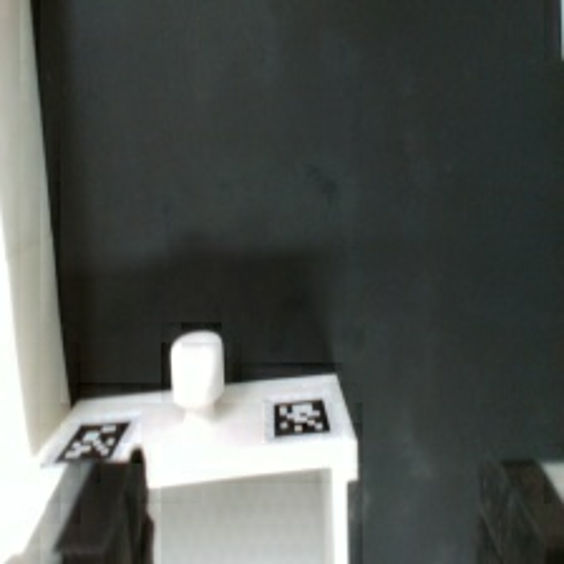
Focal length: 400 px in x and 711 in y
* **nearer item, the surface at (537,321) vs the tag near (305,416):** tag near (305,416)
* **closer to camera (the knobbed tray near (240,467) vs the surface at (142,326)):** knobbed tray near (240,467)
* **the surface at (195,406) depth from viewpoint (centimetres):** 14
